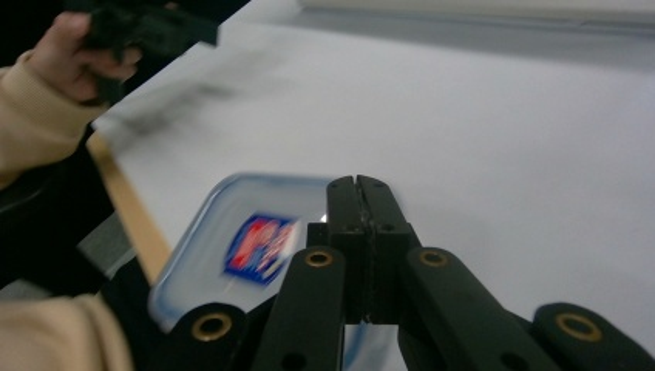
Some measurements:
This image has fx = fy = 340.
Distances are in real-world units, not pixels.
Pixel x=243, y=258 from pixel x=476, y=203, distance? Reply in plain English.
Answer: Best guess: 133 mm.
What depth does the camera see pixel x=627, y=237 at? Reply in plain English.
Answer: About 153 mm from the camera.
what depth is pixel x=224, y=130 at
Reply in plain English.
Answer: About 350 mm.
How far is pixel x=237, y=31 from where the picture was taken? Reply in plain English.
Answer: Around 517 mm.
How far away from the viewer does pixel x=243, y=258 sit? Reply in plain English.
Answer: Depth: 167 mm.
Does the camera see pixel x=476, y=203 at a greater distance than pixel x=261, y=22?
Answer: nope
